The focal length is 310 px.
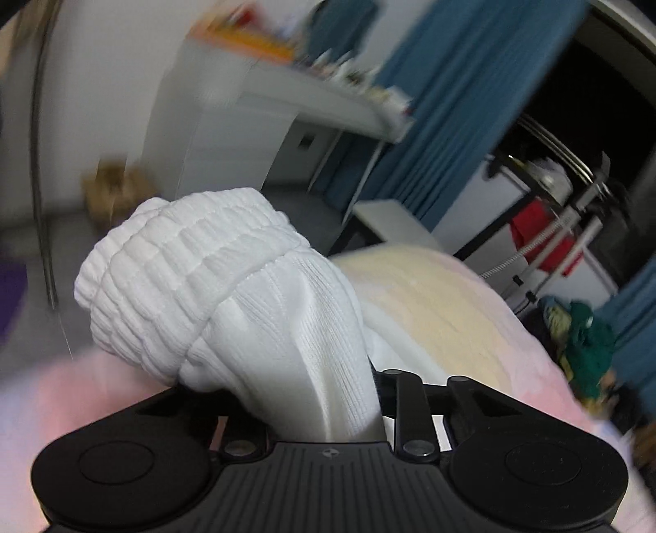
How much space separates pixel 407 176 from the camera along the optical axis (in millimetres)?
1688

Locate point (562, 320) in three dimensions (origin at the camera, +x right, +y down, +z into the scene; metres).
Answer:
(1.097, 0.180, 1.147)

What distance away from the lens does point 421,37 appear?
1.338 meters

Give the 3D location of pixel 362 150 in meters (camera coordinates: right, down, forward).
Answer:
(0.186, -0.808, 1.752)

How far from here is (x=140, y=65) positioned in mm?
689

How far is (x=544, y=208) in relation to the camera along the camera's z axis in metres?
1.026

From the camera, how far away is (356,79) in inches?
51.45

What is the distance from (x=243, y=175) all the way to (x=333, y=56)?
0.849 metres

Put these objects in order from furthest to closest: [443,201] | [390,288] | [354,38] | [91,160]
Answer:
1. [443,201]
2. [354,38]
3. [91,160]
4. [390,288]

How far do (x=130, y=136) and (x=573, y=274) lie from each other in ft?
7.178

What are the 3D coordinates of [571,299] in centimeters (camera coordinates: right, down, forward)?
(133.4, 9.3, 132.4)

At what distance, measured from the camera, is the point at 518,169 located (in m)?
1.349

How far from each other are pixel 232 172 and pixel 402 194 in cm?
109.7

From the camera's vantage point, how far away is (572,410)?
42.0 centimetres

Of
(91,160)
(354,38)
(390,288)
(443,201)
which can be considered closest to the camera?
(390,288)

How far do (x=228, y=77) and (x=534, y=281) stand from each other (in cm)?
141.2

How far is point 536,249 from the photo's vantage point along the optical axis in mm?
1083

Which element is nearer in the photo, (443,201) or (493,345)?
(493,345)

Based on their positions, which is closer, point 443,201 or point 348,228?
point 348,228

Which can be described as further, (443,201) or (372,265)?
(443,201)

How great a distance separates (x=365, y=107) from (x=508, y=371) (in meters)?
1.176

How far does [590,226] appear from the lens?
79.3cm

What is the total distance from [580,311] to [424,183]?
1101 millimetres
